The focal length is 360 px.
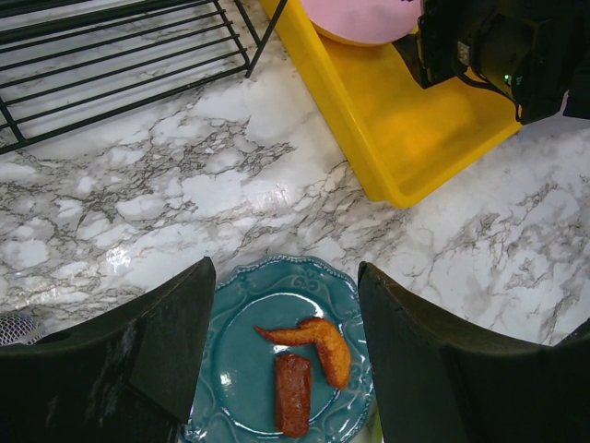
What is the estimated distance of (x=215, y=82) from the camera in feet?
1.19

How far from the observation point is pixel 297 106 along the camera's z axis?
395 millimetres

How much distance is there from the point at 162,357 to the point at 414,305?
69 millimetres

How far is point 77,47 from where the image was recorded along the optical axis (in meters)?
0.32

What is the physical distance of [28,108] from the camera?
29.8 centimetres

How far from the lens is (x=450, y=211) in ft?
1.52

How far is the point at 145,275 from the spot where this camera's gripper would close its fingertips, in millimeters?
215

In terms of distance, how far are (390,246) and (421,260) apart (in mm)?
48

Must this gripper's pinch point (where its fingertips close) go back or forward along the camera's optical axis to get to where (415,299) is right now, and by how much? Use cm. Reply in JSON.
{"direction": "back", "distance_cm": 4.8}

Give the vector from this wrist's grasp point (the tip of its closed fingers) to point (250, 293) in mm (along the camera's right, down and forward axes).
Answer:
(-38, 45, 189)

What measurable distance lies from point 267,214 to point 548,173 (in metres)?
0.46

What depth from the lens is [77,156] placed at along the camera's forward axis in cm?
30.9

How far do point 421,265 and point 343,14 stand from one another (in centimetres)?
30.6

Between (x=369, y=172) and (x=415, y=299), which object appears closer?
(x=415, y=299)

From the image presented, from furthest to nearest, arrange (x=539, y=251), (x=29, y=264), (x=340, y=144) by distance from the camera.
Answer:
1. (x=539, y=251)
2. (x=340, y=144)
3. (x=29, y=264)

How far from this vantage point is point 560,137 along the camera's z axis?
571mm

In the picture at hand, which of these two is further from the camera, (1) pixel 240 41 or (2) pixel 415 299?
(1) pixel 240 41

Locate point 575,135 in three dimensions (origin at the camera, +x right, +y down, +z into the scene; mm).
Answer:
(458, -149, 587)

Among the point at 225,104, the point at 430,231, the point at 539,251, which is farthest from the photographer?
the point at 539,251

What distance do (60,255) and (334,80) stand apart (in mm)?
287

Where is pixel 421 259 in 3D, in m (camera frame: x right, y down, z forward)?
(0.151, 0.041, 0.437)

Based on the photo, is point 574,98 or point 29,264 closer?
point 574,98

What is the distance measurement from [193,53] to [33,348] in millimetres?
353

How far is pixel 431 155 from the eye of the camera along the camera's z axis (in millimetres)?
459

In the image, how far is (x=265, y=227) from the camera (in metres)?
0.37

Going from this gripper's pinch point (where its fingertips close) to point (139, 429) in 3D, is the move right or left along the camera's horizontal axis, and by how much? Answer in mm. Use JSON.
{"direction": "left", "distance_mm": 31}

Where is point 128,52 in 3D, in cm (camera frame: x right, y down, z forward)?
(-15.7, -16.1, 33.2)
